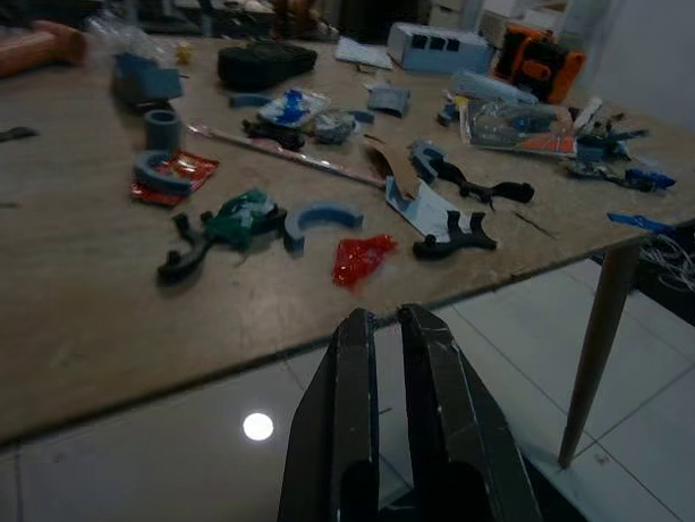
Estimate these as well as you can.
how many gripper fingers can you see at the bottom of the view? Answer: there are two gripper fingers.
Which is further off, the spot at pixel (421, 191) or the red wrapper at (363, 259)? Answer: spot at pixel (421, 191)
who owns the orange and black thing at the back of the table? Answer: i can't tell who owns it from a photo.
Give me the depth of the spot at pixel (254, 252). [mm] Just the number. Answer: 342
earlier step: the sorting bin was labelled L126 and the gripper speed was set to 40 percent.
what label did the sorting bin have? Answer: it was L126
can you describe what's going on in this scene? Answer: a dark two-fingered gripper is in front of a wooden table scattered with crumpled wrappers, curved grey pieces and black plastic parts. the floor below is pale tile, and a bright light is reflected in it.
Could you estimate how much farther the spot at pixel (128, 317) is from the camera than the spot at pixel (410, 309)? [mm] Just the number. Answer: 173
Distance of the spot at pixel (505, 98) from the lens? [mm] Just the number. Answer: 685
